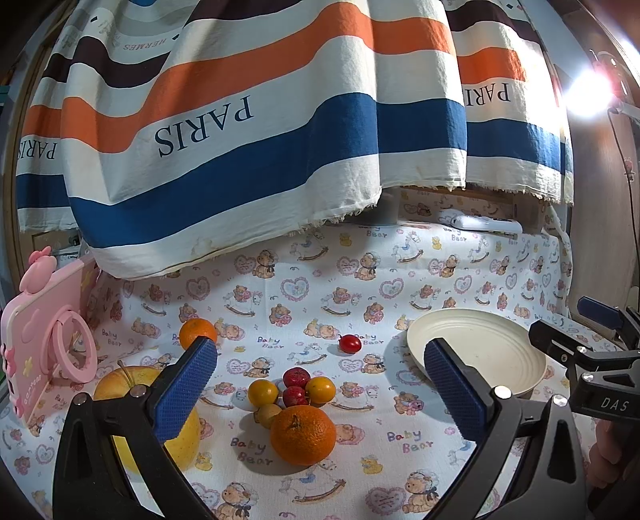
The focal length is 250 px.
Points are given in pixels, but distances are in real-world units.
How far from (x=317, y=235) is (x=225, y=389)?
0.698ft

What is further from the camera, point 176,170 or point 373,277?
point 373,277

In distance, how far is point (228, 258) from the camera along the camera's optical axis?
29.6 cm

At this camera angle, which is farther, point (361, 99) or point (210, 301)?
point (210, 301)

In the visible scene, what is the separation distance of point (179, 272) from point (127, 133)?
206 mm

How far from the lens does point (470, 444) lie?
13.8cm

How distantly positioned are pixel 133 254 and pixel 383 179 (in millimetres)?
301

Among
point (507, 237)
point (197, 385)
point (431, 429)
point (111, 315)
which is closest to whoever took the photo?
point (197, 385)

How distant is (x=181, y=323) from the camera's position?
0.30m

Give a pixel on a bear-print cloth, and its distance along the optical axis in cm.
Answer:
[400, 272], 32.2 cm

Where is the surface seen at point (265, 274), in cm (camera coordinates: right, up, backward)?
(-6.8, -1.0, -31.0)

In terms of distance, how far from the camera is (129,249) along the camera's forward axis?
0.22 m

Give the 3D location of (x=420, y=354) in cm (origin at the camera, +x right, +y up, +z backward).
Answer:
(12.3, -10.6, -26.6)

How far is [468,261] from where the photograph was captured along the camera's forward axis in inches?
12.96

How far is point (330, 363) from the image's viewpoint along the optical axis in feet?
0.90

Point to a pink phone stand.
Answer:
[39,340]

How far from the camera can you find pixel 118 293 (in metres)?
0.29

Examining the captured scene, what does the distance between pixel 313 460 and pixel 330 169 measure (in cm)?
23.2

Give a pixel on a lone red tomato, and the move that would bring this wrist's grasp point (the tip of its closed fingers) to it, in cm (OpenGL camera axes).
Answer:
[350, 343], offset (3.9, -5.7, -15.4)

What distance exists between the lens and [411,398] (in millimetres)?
207

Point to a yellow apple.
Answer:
(120, 384)

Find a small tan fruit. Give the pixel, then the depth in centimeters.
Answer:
(267, 415), 17.6 centimeters
